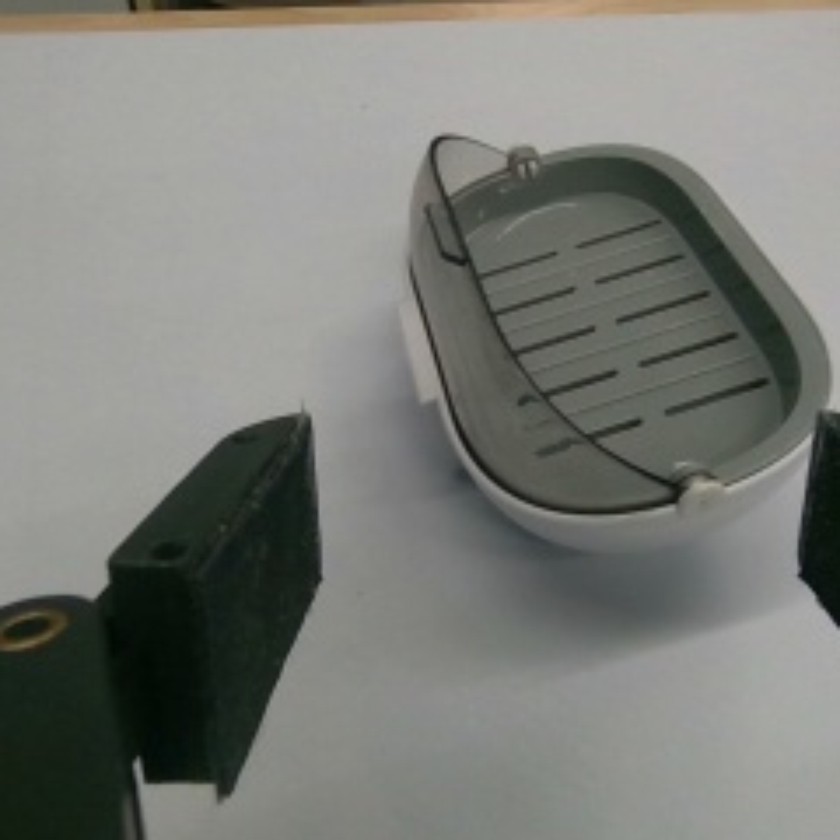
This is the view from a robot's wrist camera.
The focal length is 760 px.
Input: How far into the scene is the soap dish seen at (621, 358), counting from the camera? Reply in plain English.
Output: Looking through the camera, the soap dish seen at (621, 358) is about 193 mm away.
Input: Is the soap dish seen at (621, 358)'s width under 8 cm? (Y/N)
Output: N
